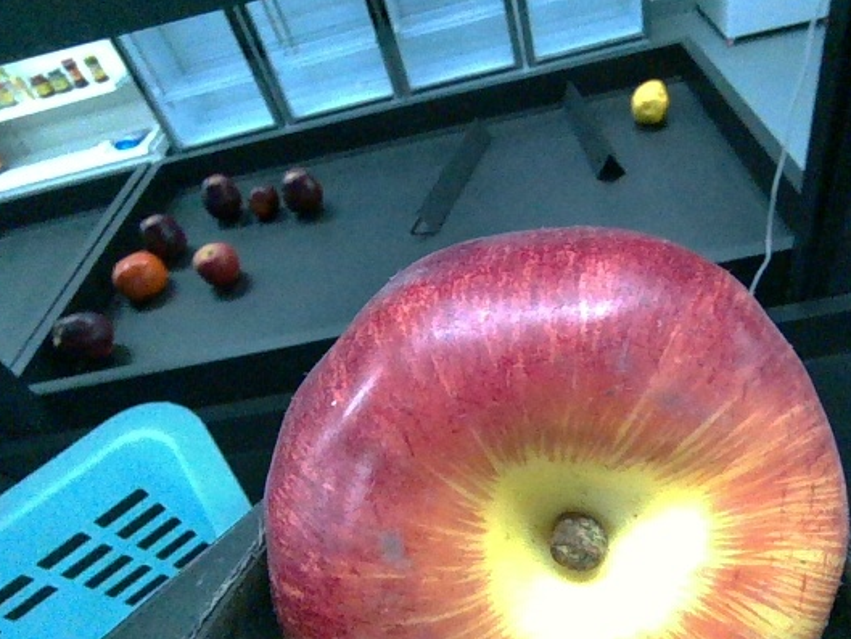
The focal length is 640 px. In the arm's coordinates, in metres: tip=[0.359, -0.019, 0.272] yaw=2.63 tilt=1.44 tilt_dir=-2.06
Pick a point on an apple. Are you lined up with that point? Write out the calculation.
Apple: pixel (563, 488)
Going straight down, the gripper lands at: (540, 510)
Offset right in the picture ≈ 0.006 m
Offset up in the picture ≈ -0.019 m (measured parallel to the ground, though from here the point appears above the landing spot)
Picture right, in the arm's axes = (cos(yaw), sin(yaw)) = (cos(2.63), sin(2.63)) = (-0.872, 0.490)
Picture up, in the arm's axes = (-sin(yaw), cos(yaw)) = (-0.490, -0.872)
Move = offset right × picture right + offset up × picture up = 0.006 × (-0.872, 0.490) + (-0.019) × (-0.490, -0.872) = (0.004, 0.020) m
Goal = tip + move = (0.359, -0.019) + (0.004, 0.020) = (0.363, 0.001) m
Length of the move = √(0.004² + 0.020²) = 0.02040 m
Lined up (within 0.02 m)? 0.02040 ≥ 0.02, so no
